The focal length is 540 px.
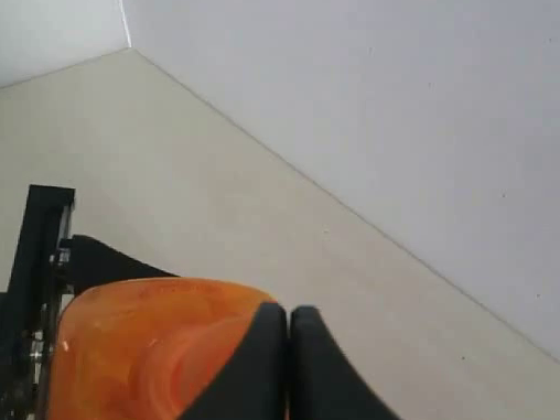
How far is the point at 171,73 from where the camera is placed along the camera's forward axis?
78.7 cm

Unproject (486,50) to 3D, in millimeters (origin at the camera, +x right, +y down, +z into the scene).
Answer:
(135, -104, 352)

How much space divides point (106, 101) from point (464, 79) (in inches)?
20.32

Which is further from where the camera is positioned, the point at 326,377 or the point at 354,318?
the point at 354,318

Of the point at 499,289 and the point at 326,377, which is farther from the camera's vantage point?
the point at 499,289

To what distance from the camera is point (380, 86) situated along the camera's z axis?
449 mm

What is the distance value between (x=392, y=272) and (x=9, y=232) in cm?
37.3

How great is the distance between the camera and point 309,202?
563 mm

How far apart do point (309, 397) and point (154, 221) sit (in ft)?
1.598

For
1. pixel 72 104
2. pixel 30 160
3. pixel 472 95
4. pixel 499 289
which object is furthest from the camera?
pixel 72 104

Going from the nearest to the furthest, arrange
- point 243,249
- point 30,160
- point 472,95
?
point 472,95 → point 243,249 → point 30,160

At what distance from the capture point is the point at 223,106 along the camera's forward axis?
2.301ft

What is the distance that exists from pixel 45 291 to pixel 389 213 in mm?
337

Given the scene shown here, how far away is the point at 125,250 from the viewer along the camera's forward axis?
0.519 meters

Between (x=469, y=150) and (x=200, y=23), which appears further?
(x=200, y=23)

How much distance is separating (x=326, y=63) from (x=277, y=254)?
0.181m

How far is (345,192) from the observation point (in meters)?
0.559

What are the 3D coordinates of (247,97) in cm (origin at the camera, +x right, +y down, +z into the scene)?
(-3.8, -13.3, 64.2)

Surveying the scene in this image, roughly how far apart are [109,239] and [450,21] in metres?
0.361

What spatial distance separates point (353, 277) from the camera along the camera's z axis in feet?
1.579

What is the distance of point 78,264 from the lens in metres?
0.261

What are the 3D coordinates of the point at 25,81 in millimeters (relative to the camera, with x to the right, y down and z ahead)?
(-363, -185, 792)

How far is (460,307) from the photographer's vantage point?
450 mm
